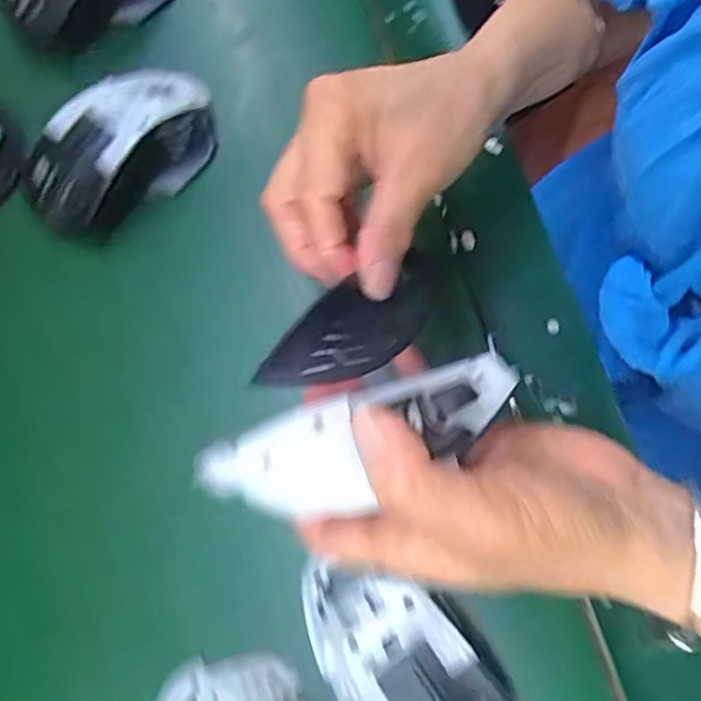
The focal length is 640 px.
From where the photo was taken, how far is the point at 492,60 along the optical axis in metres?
0.268

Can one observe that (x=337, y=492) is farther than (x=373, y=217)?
No

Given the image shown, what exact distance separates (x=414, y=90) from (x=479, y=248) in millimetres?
114

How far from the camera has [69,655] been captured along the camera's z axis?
45.4cm

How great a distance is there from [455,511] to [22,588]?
36.2 centimetres

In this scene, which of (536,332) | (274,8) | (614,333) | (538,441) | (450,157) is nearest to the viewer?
(538,441)

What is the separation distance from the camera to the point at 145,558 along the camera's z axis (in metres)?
0.475

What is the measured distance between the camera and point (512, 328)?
0.337 metres

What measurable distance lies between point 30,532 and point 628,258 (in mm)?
400

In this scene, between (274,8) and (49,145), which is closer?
(49,145)

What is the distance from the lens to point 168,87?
38.7 cm

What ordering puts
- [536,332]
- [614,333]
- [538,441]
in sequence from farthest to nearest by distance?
1. [536,332]
2. [614,333]
3. [538,441]

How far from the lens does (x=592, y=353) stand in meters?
0.321

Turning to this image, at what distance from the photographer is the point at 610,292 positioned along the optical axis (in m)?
0.296

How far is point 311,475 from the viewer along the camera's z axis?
20.5cm

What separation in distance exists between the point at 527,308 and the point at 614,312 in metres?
0.053

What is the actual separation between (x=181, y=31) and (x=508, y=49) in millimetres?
235

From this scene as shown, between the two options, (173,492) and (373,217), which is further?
(173,492)

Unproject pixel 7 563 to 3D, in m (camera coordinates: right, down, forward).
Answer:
(-0.209, 0.131, 0.441)

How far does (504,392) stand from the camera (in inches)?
8.63

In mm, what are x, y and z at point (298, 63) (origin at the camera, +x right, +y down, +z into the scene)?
(-32, -190, 424)

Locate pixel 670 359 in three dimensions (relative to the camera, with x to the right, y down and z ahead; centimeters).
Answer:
(14.7, 0.4, 27.5)

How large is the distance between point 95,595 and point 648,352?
38.9 centimetres
